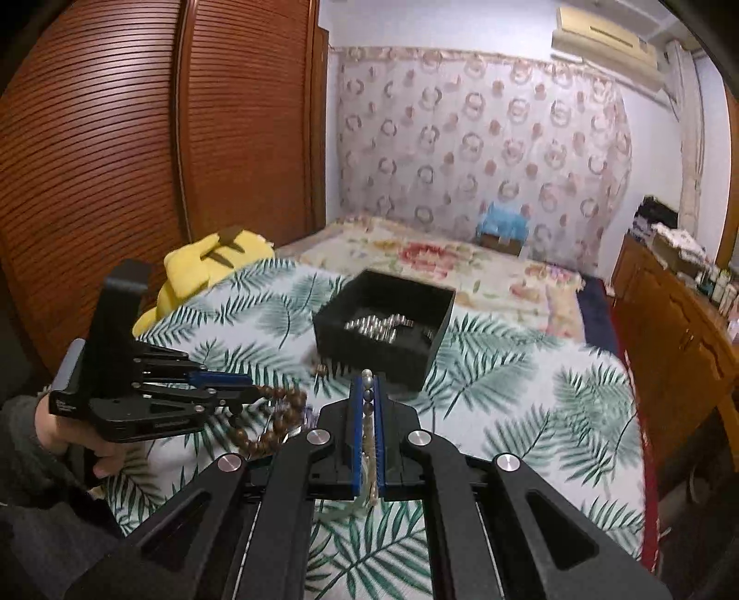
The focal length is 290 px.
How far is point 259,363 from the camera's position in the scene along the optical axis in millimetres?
314

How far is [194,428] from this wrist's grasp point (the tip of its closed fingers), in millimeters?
126

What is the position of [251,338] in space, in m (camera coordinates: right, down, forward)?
(-0.152, 0.036, 0.350)

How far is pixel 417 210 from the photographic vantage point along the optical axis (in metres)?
2.135

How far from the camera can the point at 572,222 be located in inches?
62.53

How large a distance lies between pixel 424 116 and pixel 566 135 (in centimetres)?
105.8

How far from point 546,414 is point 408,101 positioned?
2217 mm

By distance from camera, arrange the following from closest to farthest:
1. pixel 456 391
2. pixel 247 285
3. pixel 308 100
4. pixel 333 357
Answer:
pixel 456 391 < pixel 333 357 < pixel 247 285 < pixel 308 100

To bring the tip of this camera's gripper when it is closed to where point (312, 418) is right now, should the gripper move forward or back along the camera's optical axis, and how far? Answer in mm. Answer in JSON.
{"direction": "forward", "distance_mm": 123}

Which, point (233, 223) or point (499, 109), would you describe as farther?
point (499, 109)

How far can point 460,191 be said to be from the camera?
1914 millimetres

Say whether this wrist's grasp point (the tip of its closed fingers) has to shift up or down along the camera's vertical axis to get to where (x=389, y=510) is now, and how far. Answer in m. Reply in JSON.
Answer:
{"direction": "down", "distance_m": 0.120}

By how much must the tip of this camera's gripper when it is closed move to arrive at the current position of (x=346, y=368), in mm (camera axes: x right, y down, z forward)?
(-25, 28, 184)

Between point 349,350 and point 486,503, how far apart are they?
0.794 feet

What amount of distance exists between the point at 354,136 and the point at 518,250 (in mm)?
1548

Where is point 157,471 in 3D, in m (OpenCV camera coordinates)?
(-0.201, 0.153, 0.182)

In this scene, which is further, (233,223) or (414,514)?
(233,223)

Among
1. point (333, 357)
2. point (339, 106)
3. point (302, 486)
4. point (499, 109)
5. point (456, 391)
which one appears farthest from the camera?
point (339, 106)

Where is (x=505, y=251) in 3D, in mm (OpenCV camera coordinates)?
(921, -399, 1731)

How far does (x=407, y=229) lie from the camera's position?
1498 millimetres

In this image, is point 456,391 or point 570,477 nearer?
point 570,477

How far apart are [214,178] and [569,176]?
2113 millimetres

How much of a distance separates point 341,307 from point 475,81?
6.871ft

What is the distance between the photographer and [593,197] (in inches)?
55.78

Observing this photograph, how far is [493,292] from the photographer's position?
3.391ft

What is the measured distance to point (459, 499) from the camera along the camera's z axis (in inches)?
2.14

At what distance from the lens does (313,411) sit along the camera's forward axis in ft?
0.865
